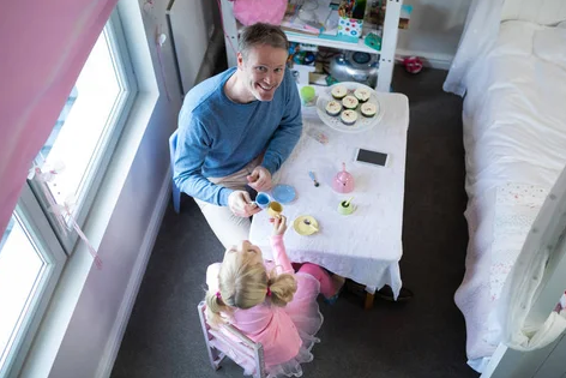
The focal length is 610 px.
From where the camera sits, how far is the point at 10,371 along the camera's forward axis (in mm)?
1943

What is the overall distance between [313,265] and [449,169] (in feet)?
3.59

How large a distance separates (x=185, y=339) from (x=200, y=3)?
1.66 metres

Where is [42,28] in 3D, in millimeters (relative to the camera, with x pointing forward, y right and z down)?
(1437, -557, -373)

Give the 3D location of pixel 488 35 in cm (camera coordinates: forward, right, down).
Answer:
(303, 103, -77)

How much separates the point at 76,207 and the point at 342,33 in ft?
4.97

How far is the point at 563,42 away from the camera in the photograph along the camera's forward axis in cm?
299

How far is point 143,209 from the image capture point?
271cm

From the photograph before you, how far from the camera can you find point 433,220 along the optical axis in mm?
2913

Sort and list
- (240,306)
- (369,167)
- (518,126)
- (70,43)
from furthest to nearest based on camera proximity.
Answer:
1. (518,126)
2. (369,167)
3. (240,306)
4. (70,43)

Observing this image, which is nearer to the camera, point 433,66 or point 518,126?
point 518,126

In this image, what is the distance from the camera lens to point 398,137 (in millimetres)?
2400

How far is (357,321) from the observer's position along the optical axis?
8.53ft

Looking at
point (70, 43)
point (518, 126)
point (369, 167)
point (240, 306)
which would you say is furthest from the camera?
point (518, 126)

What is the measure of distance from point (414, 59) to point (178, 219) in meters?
1.63

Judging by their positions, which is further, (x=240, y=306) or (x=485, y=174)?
(x=485, y=174)

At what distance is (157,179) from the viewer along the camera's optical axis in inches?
112

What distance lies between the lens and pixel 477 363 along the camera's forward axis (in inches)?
92.3

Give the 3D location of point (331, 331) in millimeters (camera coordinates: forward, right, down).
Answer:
(2572, 203, 596)

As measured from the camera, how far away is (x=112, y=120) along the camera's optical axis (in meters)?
2.48

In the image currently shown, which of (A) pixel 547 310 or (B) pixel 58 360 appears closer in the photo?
(A) pixel 547 310

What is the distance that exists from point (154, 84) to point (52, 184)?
0.79m

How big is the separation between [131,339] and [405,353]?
113 centimetres
